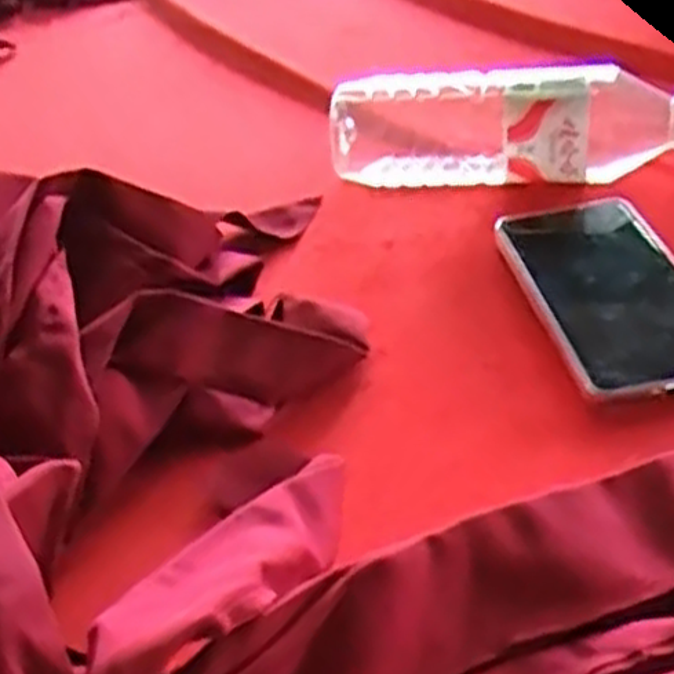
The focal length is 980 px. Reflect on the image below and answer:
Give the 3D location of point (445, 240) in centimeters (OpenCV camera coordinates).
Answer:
(6.3, -5.6, 57.4)

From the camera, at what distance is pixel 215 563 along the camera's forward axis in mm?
299

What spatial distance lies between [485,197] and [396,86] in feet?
0.29

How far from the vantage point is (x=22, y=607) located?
0.834 ft

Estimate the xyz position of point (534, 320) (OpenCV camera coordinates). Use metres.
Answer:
(0.095, -0.008, 0.481)

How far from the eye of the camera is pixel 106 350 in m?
0.42

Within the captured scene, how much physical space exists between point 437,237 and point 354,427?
17.5 centimetres

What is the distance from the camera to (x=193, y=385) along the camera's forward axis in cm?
43.6

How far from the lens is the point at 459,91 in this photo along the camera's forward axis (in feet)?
1.99

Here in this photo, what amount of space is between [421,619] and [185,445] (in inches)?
6.50

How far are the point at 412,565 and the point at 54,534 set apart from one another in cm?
12.4

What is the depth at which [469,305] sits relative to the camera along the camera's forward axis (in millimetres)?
507

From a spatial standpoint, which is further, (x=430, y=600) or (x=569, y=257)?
(x=569, y=257)

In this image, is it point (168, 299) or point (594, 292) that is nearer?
point (168, 299)

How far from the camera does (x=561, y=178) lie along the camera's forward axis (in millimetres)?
596

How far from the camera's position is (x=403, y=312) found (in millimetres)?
508

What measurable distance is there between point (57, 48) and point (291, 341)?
54.6cm

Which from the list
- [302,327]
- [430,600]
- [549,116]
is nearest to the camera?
[430,600]

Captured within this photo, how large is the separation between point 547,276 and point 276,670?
0.962 feet

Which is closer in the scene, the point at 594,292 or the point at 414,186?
the point at 594,292

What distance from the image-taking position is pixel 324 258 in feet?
1.86

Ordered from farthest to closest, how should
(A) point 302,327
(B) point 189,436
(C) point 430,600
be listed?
(A) point 302,327 > (B) point 189,436 > (C) point 430,600

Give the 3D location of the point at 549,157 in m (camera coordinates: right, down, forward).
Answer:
(0.125, -0.105, 0.587)
